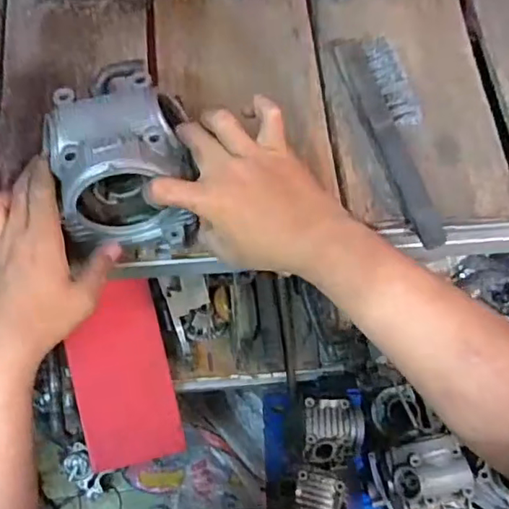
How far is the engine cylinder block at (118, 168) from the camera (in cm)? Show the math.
Edges: (126, 62), (126, 249)
True size ≈ 16.0 cm
Apparent size = 249 − 62 = 187 px
Focal length ≈ 560 px
Depth = focal length × true size / apparent size = 560 × 16.0 / 187 = 47.9 cm
